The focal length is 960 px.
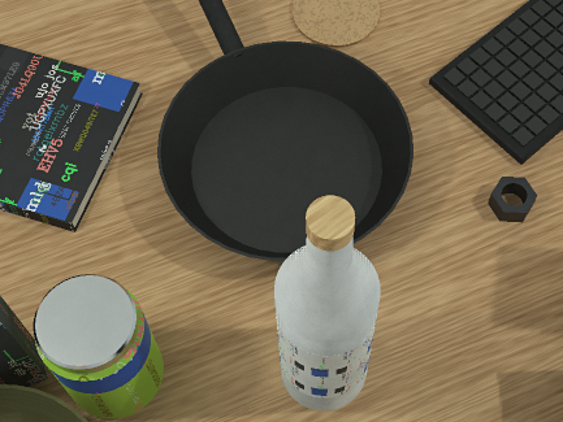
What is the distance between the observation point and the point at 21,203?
2.988 ft

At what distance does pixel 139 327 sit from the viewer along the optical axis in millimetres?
746

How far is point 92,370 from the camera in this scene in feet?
2.369

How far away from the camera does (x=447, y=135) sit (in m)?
0.955

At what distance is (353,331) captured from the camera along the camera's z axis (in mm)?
666

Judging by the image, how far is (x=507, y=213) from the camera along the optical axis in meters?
0.894

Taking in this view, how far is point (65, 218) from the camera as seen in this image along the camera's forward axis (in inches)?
35.52

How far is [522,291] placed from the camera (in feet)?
2.876

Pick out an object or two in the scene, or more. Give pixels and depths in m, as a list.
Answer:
- bottle [327,310]: 0.648 m
- nut [516,188]: 0.913 m
